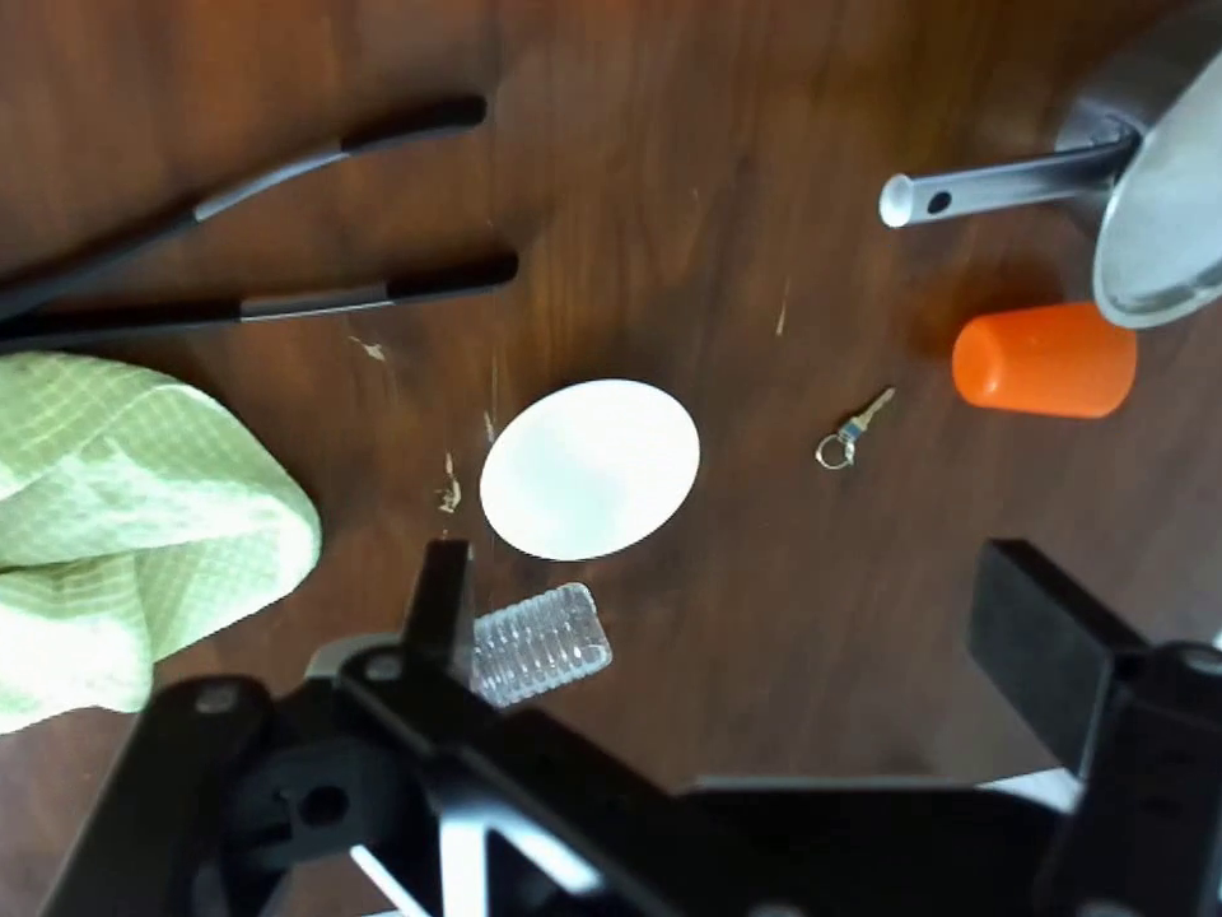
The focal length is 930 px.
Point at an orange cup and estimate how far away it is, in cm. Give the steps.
Location: (1045, 361)
Opposite edges: (1044, 307), (1044, 414)
Apparent size = 414 - 307 = 107 px
Actual size ≈ 6.7 cm
Distance from the camera = focal length * actual size / apparent size = 930 * 6.7 / 107 = 58.2 cm
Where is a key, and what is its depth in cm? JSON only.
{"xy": [847, 434], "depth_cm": 64.7}
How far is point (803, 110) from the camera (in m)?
0.498
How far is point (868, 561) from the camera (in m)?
0.743
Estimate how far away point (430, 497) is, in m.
0.593
